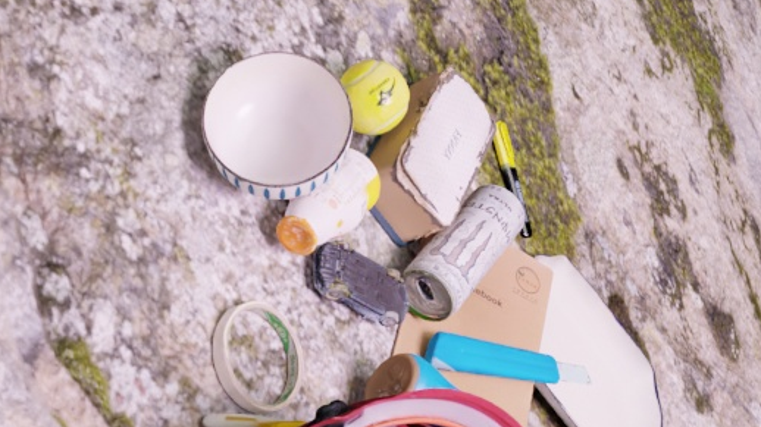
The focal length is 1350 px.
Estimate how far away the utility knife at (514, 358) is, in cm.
121.5
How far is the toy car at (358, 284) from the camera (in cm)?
113.1
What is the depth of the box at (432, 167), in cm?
123.2
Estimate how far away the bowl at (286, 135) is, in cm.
105.7
